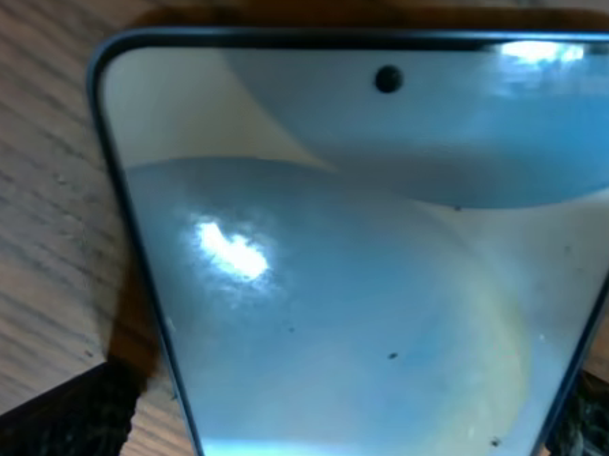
Q1. The surface at (417, 351) is how far from the camera?
A. 2.8 centimetres
B. 4.7 centimetres
C. 8.0 centimetres
D. 1.7 centimetres
A1. C.

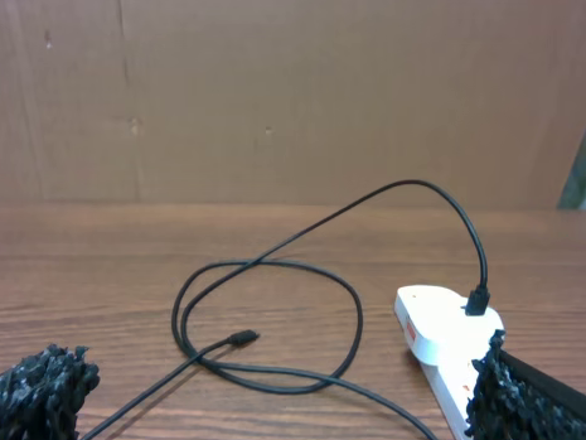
Q2. The surface at (197, 22) is how far from the camera?
A. 35.1 centimetres
B. 52.9 centimetres
C. 15.5 centimetres
D. 23.3 centimetres
A2. B.

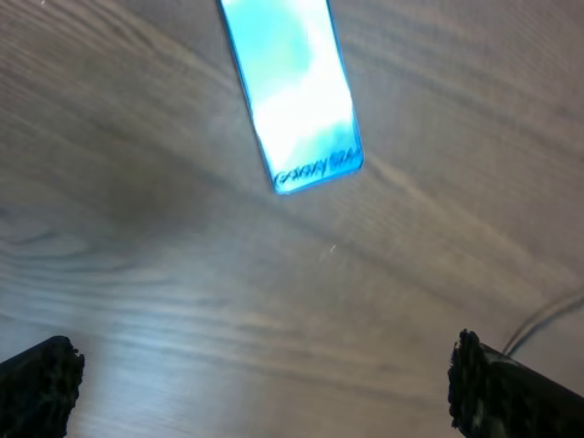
Q3. The surface at (62, 265) is how far from the camera?
A. 13.7 centimetres
B. 61.9 centimetres
C. 29.1 centimetres
A3. C.

